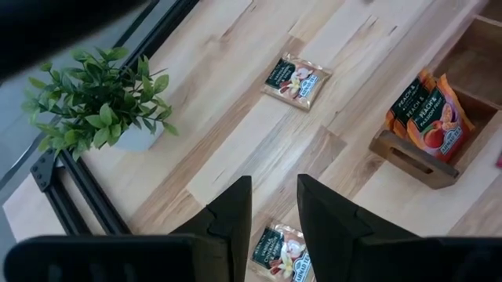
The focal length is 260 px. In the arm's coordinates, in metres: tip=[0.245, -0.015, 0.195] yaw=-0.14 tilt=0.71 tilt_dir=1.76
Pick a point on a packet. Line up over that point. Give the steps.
Packet: pixel (296, 78)
Going straight down, the gripper lands at: (310, 212)
Gap right in the picture: about -0.004 m
Gap up in the picture: about 0.174 m
Picture right, in the arm's axes = (cos(yaw), sin(yaw)) = (cos(-0.14), sin(-0.14)) = (0.990, -0.140)
Picture up, in the arm's axes = (-sin(yaw), cos(yaw)) = (0.140, 0.990)
Move = gap right * picture right + gap up * picture up = -0.004 * (0.990, -0.140) + 0.174 * (0.140, 0.990) = (0.020, 0.173) m
Target = tip + move = (0.245, -0.015) + (0.020, 0.173) = (0.265, 0.158) m
Distance to move = sqrt(0.020^2 + 0.173^2) = 0.174 m
Lined up already (within 0.02 m)? 0.174 >= 0.02, so no
